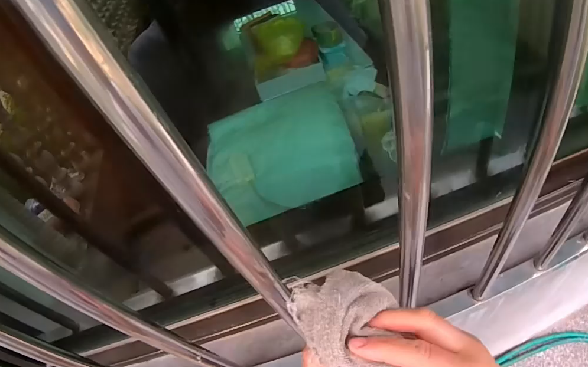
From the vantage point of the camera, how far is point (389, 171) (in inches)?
41.45

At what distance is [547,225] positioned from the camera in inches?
22.12

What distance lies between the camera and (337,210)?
0.635m

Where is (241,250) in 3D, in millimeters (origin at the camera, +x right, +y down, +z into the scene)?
(-32, 41, 220)

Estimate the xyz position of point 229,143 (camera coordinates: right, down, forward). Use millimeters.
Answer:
(-214, -138, 1220)

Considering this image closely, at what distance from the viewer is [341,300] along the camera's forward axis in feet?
0.772

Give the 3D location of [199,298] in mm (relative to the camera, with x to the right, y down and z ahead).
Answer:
(-174, 208, 631)

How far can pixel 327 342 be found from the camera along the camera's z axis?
0.225 m

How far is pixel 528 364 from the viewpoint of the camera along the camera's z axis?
115.3 centimetres

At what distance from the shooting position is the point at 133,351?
1.871 feet

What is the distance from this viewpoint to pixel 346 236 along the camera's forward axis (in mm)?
630

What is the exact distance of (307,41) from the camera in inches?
80.31
